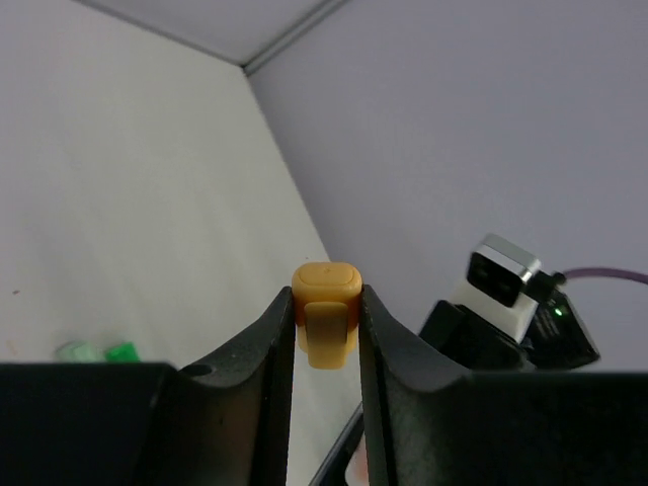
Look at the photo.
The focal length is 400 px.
From this vantage point, how far off is point (386, 173)?
Answer: 82.4 cm
Where along the depth axis is point (287, 34), counting from the camera?
Answer: 84.1 cm
I need to know: is point (346, 126) over 50 cm from the camera? Reply YES or NO.
Answer: YES
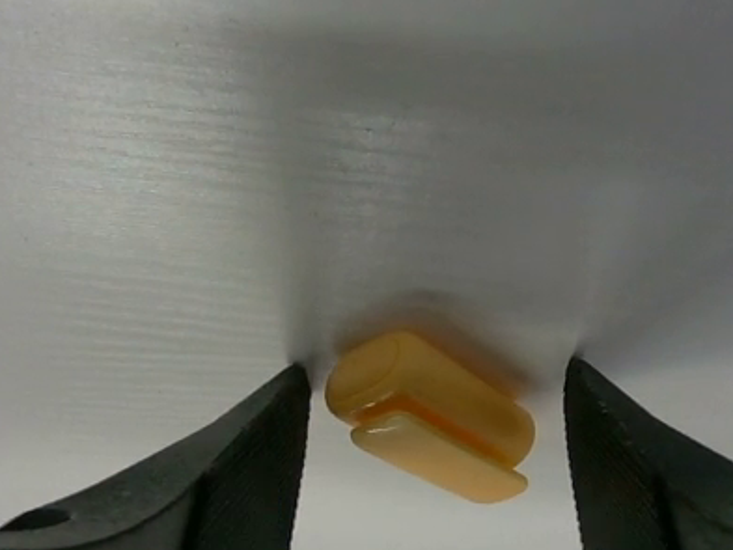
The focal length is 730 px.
From this vantage point, how far off is point (271, 433)?
Answer: 11.8 cm
Where along the depth axis is point (588, 338), counting from the camera?
Answer: 13.7 cm
I need to know: is point (138, 28) over 21 cm from the camera? Reply YES or NO.
Answer: NO
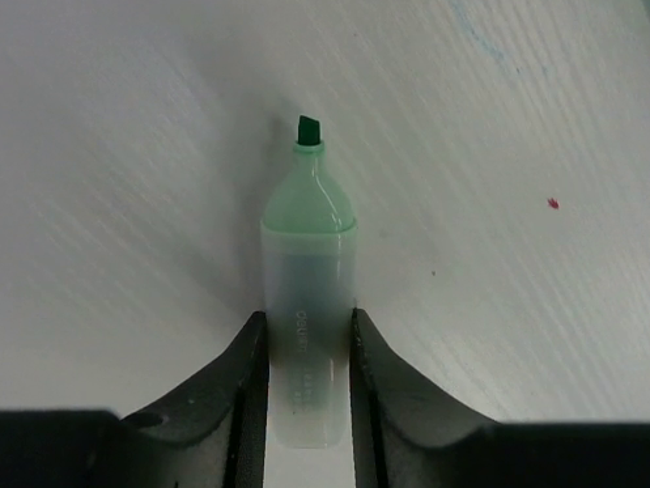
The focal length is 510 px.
From this vantage point, how far off is point (158, 190)?
Answer: 13.2 cm
Where along the depth axis is point (513, 104), counting from the camera?
Answer: 12.5 cm
I need to know: is point (111, 30) over 20 cm from the camera? Reply YES or NO.
Answer: NO
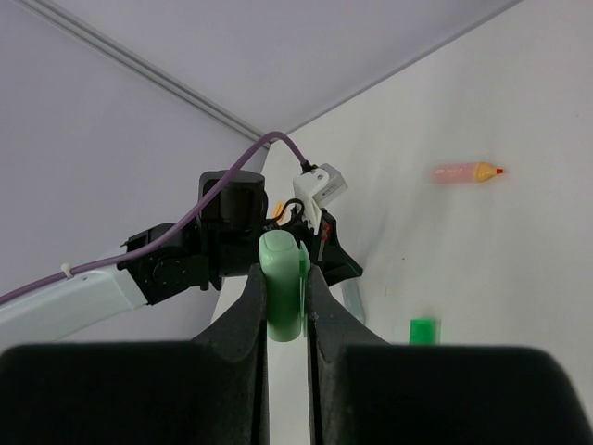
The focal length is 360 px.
From this vantage point, how far off is point (271, 122)?
Answer: 96.1 cm
Where along the depth axis is point (245, 247), counting from the camera?
Answer: 40.4 cm
I need to know: is point (561, 326) over 10 cm from the camera? Reply YES or NO.
Answer: YES
